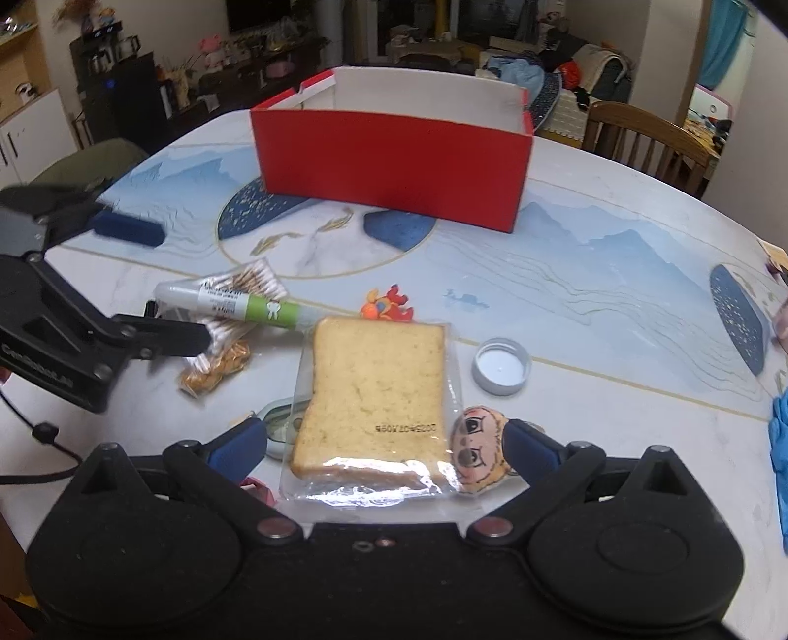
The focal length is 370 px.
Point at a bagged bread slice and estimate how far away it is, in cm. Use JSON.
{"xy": [373, 425], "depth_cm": 18.1}
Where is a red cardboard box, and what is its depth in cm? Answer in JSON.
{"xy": [431, 143], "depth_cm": 28.9}
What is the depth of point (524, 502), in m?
0.064
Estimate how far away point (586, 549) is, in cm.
4.5
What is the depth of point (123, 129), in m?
1.527
